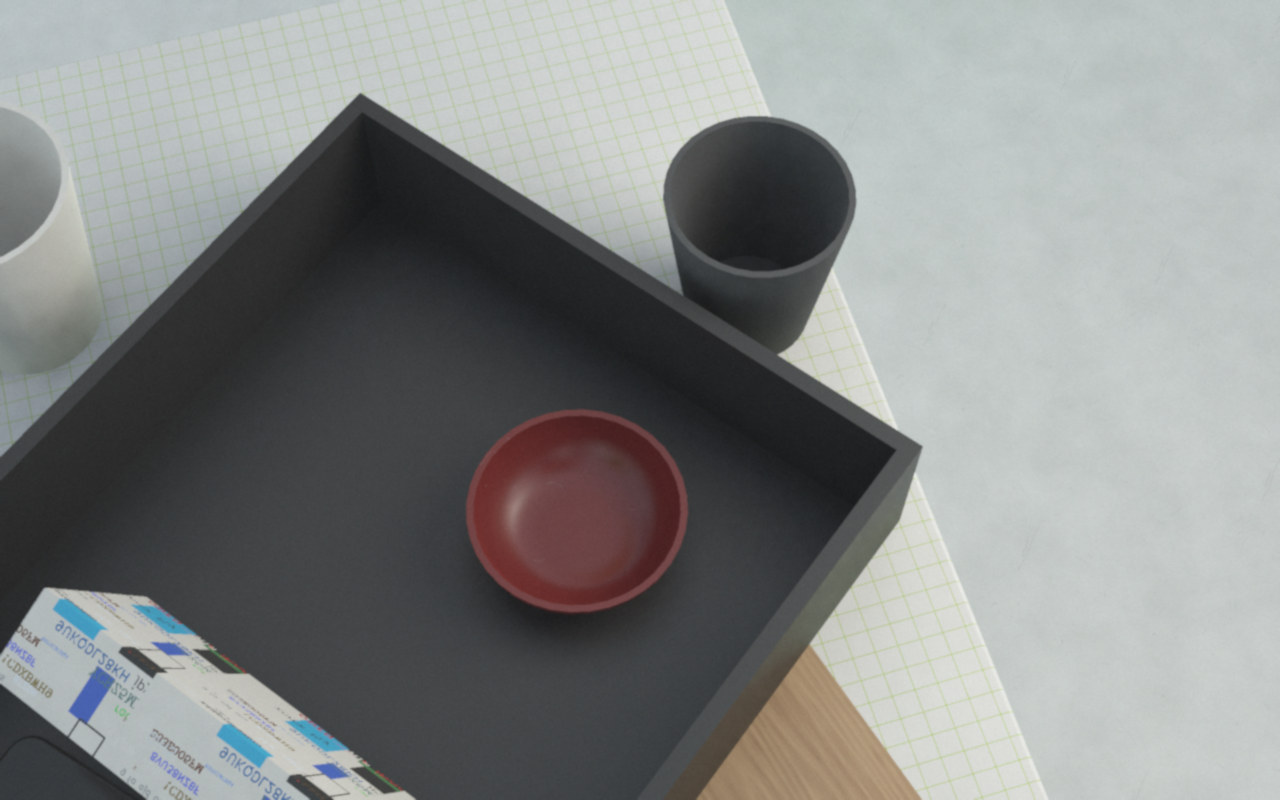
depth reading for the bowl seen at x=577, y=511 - 83.1 cm
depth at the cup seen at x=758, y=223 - 87.7 cm
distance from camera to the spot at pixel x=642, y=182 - 92.1 cm
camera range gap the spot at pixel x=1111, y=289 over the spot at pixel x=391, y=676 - 104.4 cm
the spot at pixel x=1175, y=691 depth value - 165.5 cm
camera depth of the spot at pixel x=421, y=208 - 88.7 cm
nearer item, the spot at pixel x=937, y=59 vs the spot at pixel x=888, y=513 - The spot at pixel x=888, y=513
